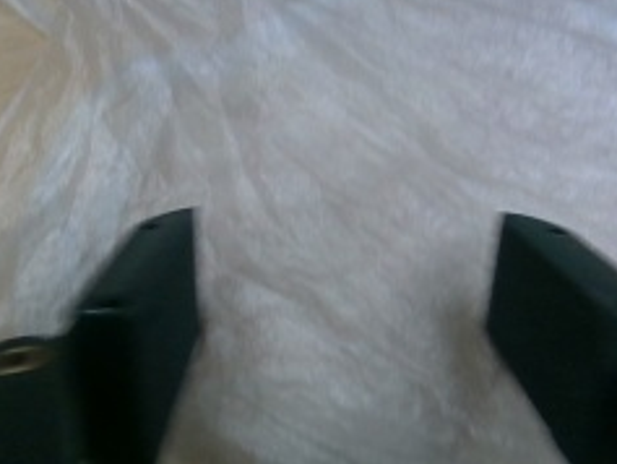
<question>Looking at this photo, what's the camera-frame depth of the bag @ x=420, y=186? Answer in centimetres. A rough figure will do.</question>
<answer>It's about 12 cm away.</answer>
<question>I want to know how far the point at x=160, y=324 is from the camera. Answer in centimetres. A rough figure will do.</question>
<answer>I'd say 8 cm.</answer>
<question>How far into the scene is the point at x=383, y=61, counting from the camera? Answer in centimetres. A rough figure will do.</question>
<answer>Estimated at 14 cm.</answer>
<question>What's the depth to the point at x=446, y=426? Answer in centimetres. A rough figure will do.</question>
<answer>Estimated at 10 cm.</answer>
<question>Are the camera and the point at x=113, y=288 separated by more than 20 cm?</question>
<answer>Nope</answer>
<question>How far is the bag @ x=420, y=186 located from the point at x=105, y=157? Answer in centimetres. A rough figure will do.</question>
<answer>The distance is about 7 cm.</answer>
